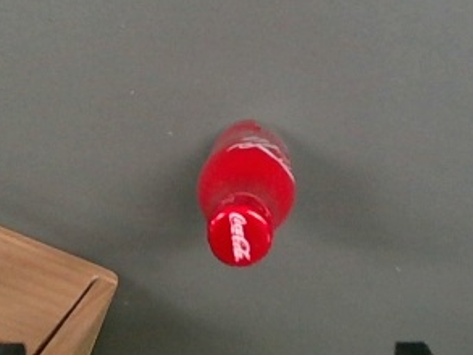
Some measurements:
Operator: Width of the red cap at (241, 229) please. In inches, please. No need to be exact. Write numbers in words.
Robot: one inch
Operator: distance from camera to the bottle at (247, 187)? In inches, please. No need to be exact. Write numbers in words.
Robot: eleven inches
